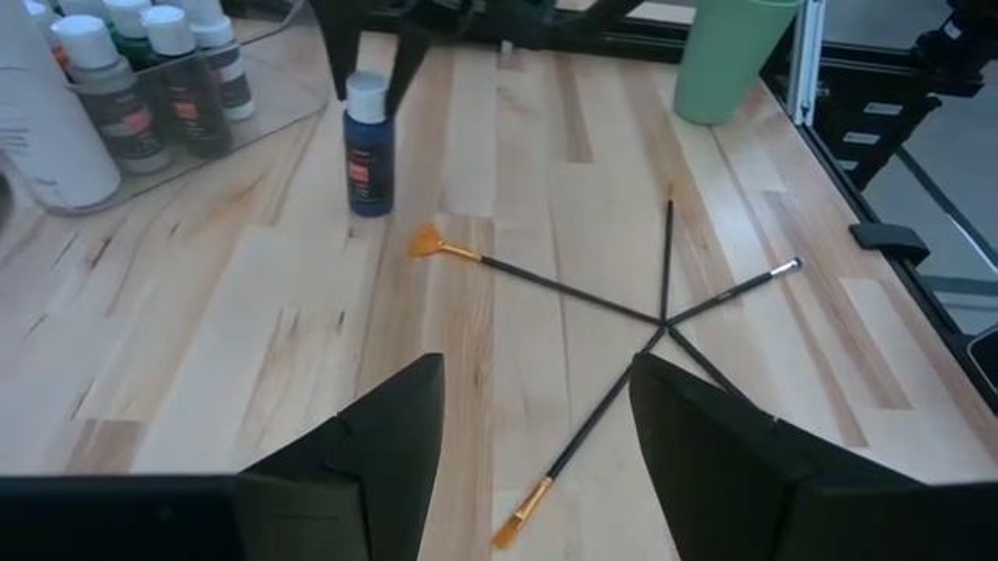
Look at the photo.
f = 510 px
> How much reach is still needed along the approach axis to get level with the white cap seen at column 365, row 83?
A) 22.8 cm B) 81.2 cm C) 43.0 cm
A) 22.8 cm
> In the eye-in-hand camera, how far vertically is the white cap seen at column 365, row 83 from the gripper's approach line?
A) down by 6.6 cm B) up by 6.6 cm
B) up by 6.6 cm
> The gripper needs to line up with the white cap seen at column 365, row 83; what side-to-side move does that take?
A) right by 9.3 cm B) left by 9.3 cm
B) left by 9.3 cm
